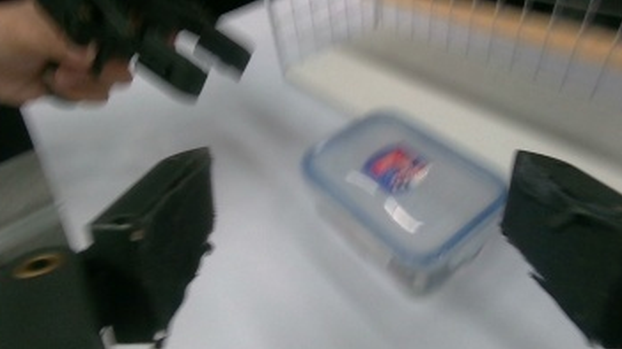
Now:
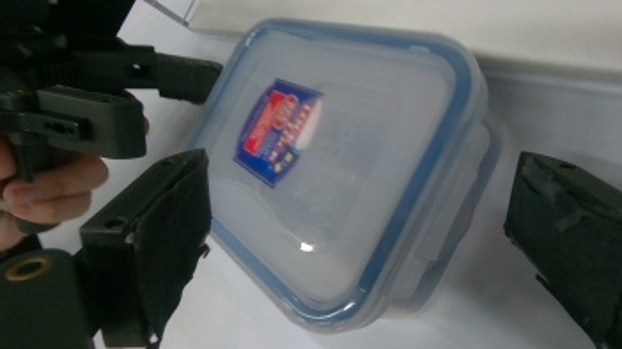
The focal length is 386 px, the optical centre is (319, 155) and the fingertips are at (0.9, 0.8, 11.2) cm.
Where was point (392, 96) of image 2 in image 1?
[470, 185]
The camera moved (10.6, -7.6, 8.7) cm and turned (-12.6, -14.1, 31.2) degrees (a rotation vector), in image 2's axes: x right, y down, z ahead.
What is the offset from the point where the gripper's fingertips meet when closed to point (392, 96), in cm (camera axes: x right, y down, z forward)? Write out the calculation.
Same point in image 1: (470, 185)
Lens distortion: small
With the camera's turn undone = (470, 185) rotated by (12.6, 14.1, -31.2) degrees = (564, -25)
Disparity in x = 564 - 392 = 172 px
Pixels from centre = 564 - 319 = 245 px
Depth = (focal length · move right - pixels from centre · move ahead) / disparity = (386 · 10.6 - 245 · 8.7) / 172 = (4091.6 - 2131.5) / 172 = 1960.1 / 172 = 11.4 cm
Right of the camera = (x - centre x) · depth / focal length = (392 - 319) · 11.4 / 386 = 2.2 cm
Down from the camera = (y - centre y) · depth / focal length = (96 - 155) · 11.4 / 386 = -1.7 cm
From the fingertips = (right, down, depth) - fingertips = (2.2, -1.7, 11.4) - (0.9, 0.8, 11.2) = (1.3, -2.5, 0.2) cm
Is that point where the fingertips would close? no
